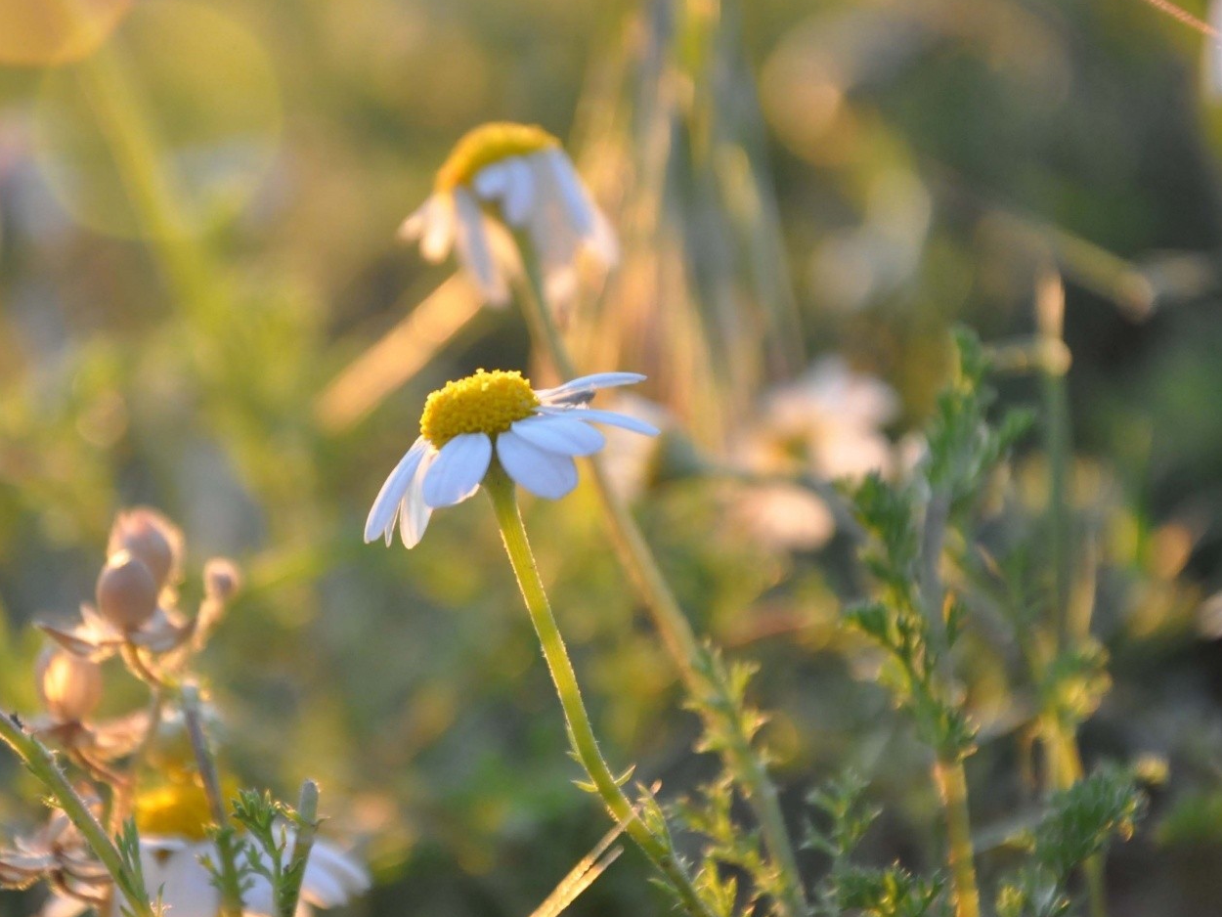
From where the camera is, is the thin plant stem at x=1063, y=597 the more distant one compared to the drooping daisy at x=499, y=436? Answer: yes
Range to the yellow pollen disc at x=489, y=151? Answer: about 16.5 cm
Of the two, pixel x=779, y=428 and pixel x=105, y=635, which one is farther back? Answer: pixel x=779, y=428
